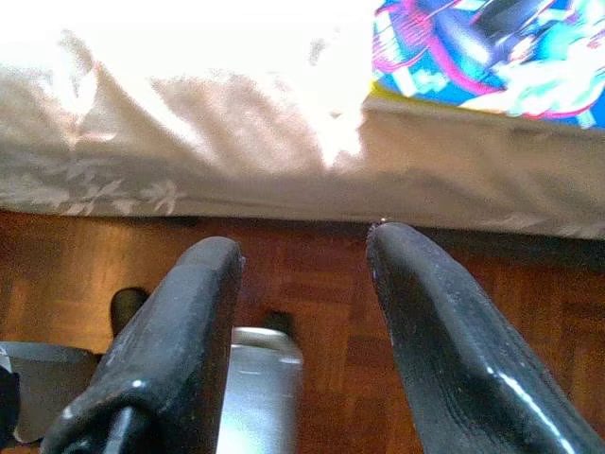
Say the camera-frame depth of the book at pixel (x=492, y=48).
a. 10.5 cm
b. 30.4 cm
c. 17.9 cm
b
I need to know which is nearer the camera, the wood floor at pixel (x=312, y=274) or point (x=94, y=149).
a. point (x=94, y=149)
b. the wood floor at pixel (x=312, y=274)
a
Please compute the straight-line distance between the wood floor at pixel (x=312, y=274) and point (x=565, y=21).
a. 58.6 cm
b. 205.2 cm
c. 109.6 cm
a
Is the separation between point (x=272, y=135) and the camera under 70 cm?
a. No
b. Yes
b
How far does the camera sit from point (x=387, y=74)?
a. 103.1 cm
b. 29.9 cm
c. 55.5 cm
b
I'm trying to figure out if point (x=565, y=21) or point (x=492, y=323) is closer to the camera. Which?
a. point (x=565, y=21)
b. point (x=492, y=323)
b
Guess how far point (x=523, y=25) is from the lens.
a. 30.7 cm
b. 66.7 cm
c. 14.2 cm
a
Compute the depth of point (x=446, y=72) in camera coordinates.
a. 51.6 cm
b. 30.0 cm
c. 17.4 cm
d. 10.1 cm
b
